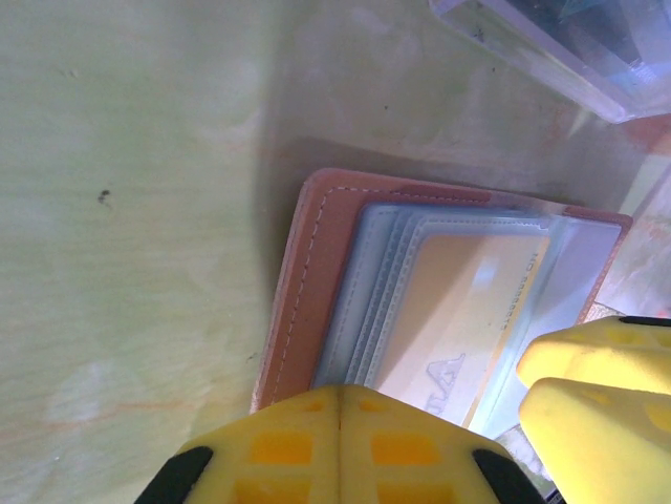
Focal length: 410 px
<question>Does the surface at (x=612, y=218) appear closer to the camera than the surface at (x=365, y=275) in this picture? Yes or no?</question>
<answer>No.</answer>
<question>Give me the depth of the holder at (x=555, y=47).</question>
<answer>9.4 cm.</answer>
<question>Between the holder at (x=555, y=47) and the surface at (x=110, y=476), what's the distance?</question>
<answer>12.9 cm.</answer>
<question>Which one is deeper in the image, the surface at (x=291, y=271) or the surface at (x=454, y=422)?</question>
<answer>The surface at (x=454, y=422).</answer>
<question>The surface at (x=550, y=415) is how far from the camera?</question>
<answer>10.3 cm.</answer>
<question>What's the range from the camera to the surface at (x=110, y=476)?</question>
<answer>7.6 cm.</answer>
<question>In this picture, how far from the camera is the surface at (x=452, y=59)?</question>
<answer>8.4 cm.</answer>
